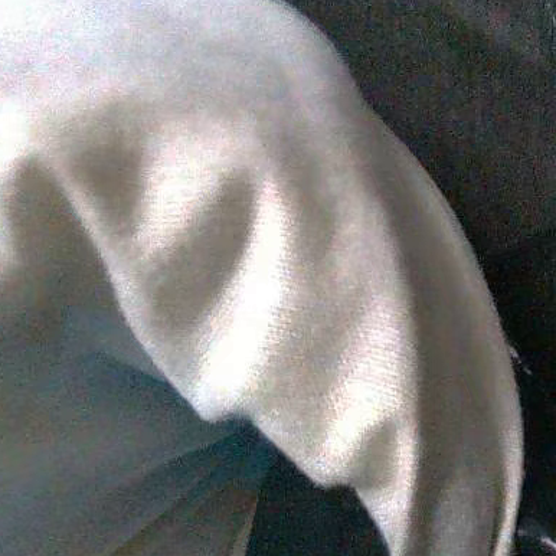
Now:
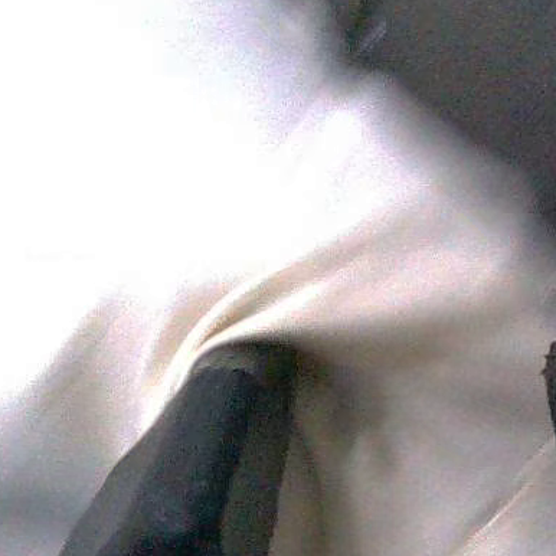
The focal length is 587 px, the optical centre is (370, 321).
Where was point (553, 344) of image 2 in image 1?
moved
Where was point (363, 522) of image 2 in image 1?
out of view
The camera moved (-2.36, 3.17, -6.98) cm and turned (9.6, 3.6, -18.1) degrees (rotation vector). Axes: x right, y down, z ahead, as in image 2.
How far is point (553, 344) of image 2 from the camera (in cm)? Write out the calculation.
Same point in image 1: it moved, so can't triangulate
Depth by eye: about 9.3 cm
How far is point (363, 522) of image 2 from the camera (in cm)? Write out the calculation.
Same point in image 1: out of view, so can't triangulate
Depth by eye: about 10.6 cm
